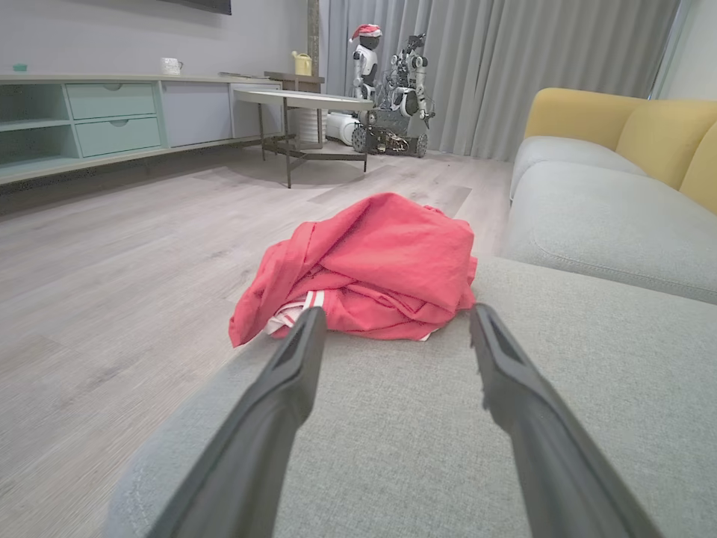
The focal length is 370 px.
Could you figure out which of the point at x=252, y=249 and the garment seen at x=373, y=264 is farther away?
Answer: the point at x=252, y=249
